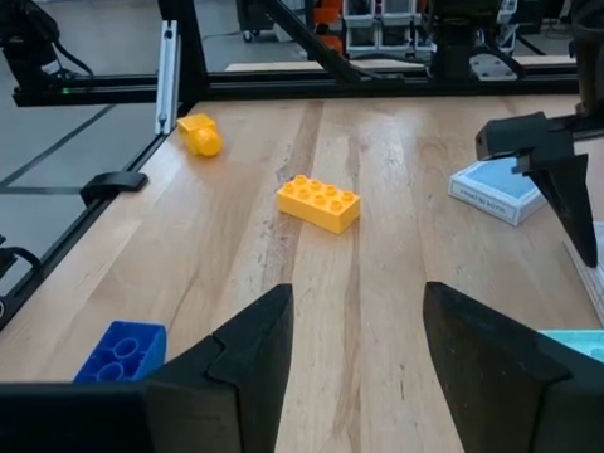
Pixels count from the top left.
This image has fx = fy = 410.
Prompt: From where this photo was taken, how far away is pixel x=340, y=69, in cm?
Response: Close to 54.7 centimetres.

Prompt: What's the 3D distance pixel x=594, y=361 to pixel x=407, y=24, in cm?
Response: About 213.5 centimetres apart.

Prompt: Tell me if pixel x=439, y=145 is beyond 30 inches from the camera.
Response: Nope

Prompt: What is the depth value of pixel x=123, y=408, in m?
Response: 0.035 metres from the camera.

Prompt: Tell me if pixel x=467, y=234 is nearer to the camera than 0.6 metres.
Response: Yep

